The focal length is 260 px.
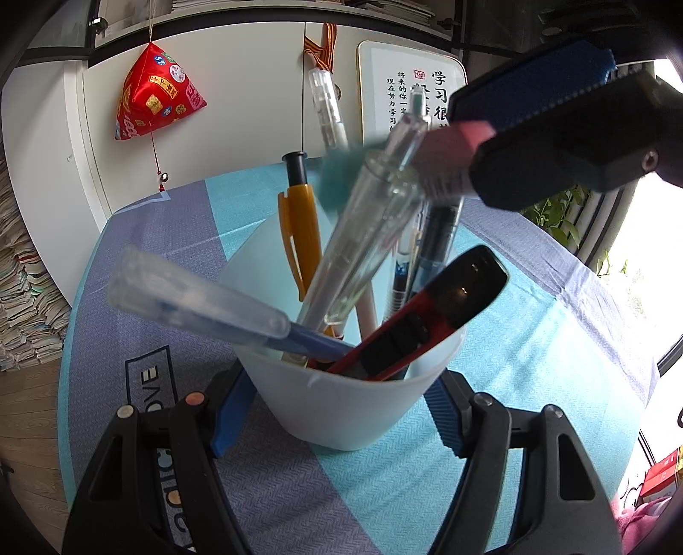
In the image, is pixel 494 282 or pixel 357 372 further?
pixel 357 372

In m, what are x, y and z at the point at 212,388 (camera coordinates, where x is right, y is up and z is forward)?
(-0.046, -0.039, 0.079)

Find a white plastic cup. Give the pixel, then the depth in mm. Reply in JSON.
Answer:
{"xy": [350, 410], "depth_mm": 62}

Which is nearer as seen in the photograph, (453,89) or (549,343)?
(549,343)

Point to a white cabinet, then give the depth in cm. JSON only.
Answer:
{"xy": [239, 107], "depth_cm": 45.0}

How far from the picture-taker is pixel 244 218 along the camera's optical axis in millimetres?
264

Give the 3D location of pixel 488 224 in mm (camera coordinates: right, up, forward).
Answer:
(186, 70, 294)

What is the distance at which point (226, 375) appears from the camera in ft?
0.282

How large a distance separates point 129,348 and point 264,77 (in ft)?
1.877

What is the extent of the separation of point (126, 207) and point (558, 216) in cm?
91.9

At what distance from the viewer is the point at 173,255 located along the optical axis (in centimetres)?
21.2

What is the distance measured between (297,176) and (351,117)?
633mm

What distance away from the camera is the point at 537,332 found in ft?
0.549

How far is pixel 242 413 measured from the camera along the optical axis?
82 mm

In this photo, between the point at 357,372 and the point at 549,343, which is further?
the point at 549,343

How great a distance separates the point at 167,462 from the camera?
0.089 metres

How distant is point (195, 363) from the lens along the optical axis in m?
0.139

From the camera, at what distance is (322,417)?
2.71 inches

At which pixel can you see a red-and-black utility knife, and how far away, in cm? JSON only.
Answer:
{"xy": [427, 316], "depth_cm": 5.8}

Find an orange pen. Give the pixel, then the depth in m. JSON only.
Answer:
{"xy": [299, 231], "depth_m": 0.086}

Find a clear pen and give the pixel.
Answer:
[367,239]

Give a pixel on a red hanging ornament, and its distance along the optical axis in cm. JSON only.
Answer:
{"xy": [154, 94], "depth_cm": 25.6}

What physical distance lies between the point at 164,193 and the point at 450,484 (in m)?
0.461
